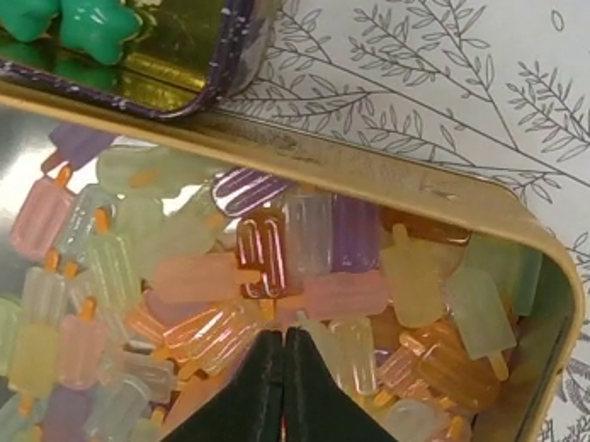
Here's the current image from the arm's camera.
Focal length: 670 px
### Give the depth of point [284, 368] relative to the camera. Reply in plain English.
Depth: 0.115 m.

### Say how far point [133, 293] is from point [402, 107]. Reply in plain English.
The distance is about 0.105 m.

### Checking: how far is point [402, 107] from my camera right now? Reply in plain English.
Looks like 0.206 m.

### Is point [534, 225] nearer than 0.08 m to the camera or not?
no

### Is point [483, 60] less than 0.12 m out from the lens?
no

### Distance, point [284, 368] to point [385, 104]? Reply in plain English.
Around 0.114 m, point to point.

### Is point [133, 293] more distant from the camera than 0.5 m?
no

